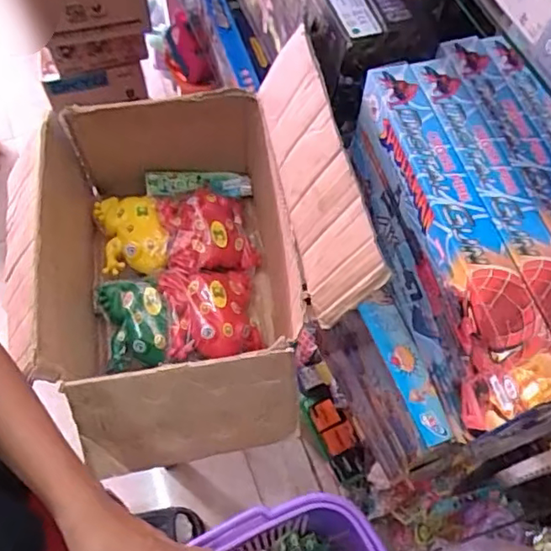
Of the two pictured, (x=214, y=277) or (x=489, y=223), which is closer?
(x=489, y=223)

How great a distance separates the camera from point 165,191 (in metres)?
0.96

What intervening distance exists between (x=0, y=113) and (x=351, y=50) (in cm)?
152.9

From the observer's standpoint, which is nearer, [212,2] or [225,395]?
[225,395]

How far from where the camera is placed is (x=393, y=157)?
0.64 meters

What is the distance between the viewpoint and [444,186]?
0.58 metres

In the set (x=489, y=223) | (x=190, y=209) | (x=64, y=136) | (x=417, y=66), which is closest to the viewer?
(x=489, y=223)

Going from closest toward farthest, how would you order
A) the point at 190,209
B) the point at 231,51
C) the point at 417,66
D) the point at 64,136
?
1. the point at 417,66
2. the point at 64,136
3. the point at 190,209
4. the point at 231,51

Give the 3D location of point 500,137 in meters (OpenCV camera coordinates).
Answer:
(0.246, -0.150, 0.616)

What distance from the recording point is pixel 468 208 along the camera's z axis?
57.1cm

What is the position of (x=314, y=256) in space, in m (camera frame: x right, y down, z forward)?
(0.047, -0.024, 0.686)

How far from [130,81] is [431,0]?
94.4 cm

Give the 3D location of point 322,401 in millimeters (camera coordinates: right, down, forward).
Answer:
(111, 297, 1326)

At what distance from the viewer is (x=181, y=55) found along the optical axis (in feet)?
5.26

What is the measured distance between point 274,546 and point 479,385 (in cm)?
32.1

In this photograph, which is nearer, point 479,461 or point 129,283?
point 129,283

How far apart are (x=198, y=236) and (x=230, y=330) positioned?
0.574 ft

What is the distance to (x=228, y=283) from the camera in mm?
901

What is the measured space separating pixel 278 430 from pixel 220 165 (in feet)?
1.59

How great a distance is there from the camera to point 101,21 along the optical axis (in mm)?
1285

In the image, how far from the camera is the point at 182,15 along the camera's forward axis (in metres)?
1.61

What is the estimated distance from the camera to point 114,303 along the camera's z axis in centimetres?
86.4
